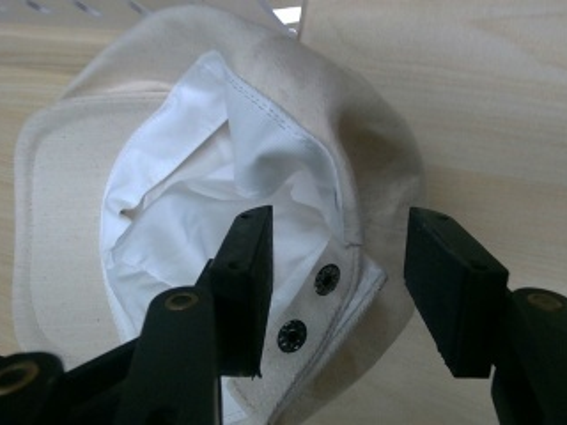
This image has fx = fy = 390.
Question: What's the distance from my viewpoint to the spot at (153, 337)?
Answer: roughly 6 centimetres

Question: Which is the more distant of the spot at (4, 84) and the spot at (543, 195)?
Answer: the spot at (4, 84)

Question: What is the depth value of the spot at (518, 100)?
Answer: roughly 17 centimetres

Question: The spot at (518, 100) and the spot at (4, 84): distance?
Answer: roughly 34 centimetres

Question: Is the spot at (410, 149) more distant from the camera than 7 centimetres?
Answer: yes

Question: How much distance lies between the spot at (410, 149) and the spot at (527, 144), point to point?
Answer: roughly 5 centimetres

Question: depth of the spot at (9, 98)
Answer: roughly 30 centimetres

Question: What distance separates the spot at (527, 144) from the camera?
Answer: roughly 17 centimetres

